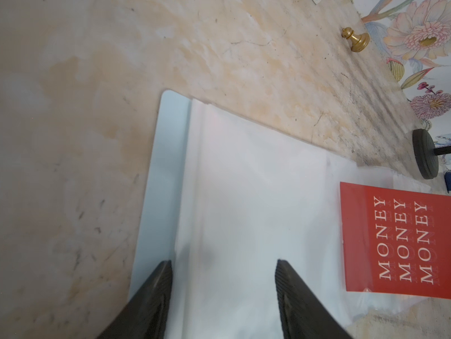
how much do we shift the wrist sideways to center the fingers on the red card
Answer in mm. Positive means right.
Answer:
185
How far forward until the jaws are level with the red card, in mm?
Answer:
78
